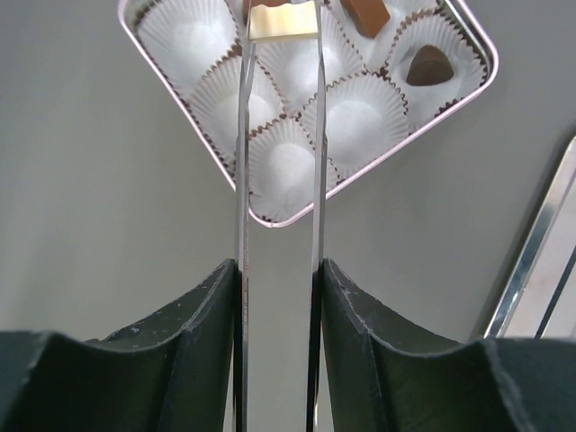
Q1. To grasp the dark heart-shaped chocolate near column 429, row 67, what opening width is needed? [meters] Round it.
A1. 0.03

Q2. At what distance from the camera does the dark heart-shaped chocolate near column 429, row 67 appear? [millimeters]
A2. 240

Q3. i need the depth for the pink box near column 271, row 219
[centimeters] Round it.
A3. 23

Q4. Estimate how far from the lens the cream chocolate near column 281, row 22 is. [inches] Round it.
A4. 5

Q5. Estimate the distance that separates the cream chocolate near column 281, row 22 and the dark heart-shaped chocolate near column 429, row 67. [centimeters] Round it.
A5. 15

